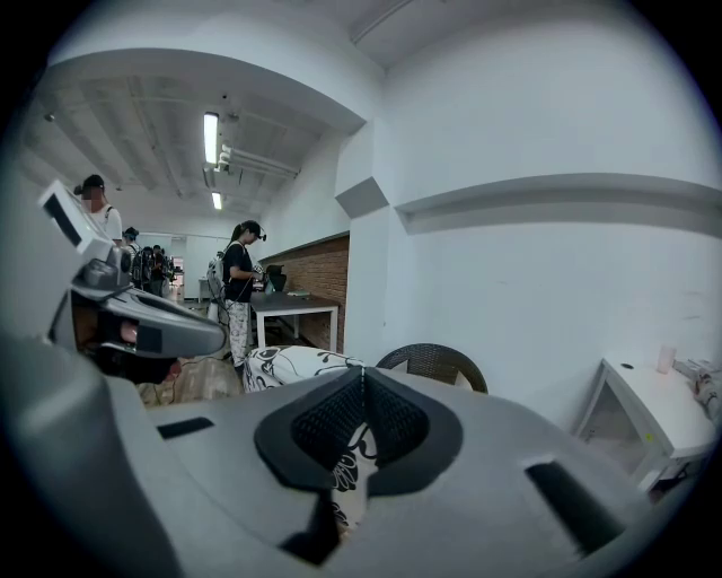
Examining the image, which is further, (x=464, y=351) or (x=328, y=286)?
(x=328, y=286)

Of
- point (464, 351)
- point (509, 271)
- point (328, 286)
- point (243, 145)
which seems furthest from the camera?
point (243, 145)

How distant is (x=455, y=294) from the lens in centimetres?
86.8

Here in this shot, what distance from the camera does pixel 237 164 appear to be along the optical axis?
2.033 metres

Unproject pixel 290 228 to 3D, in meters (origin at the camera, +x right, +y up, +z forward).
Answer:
(-1.189, 0.908, 2.584)

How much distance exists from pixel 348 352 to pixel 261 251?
4.718m

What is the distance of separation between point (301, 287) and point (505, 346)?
96.60 inches

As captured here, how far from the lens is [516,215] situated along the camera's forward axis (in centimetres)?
62.4

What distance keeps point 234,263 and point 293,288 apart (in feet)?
4.457

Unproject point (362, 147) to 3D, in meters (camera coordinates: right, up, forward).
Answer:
(-0.003, 0.916, 0.959)

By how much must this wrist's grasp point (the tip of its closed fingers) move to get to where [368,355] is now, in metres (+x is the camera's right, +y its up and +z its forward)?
(0.042, -0.434, 1.005)

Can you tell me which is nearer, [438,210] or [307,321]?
[438,210]

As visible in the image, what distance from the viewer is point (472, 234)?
2.612 feet

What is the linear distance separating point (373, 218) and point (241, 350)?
177.3 centimetres

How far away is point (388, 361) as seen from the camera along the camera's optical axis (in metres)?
0.863

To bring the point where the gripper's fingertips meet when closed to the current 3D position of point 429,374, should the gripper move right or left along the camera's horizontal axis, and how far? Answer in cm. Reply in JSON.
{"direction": "right", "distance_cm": 36.9}

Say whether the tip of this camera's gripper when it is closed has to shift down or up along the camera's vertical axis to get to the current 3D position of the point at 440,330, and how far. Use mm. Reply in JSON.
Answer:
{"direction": "down", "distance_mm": 217}

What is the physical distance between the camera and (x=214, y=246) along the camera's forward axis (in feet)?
14.129

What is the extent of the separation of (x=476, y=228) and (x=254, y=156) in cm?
310.0

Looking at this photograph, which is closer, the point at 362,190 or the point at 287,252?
the point at 362,190

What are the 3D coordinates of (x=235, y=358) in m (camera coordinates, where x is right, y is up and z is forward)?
(-1.306, -0.760, 1.413)

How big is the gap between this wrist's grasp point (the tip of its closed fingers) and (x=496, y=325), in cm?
90.1

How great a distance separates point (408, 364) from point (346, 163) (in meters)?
1.398

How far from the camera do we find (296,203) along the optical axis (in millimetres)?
2462

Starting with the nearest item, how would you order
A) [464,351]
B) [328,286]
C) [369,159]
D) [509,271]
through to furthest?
[509,271]
[464,351]
[369,159]
[328,286]

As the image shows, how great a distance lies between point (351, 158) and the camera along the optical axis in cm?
104.7

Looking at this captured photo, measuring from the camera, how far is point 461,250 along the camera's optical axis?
0.841 meters
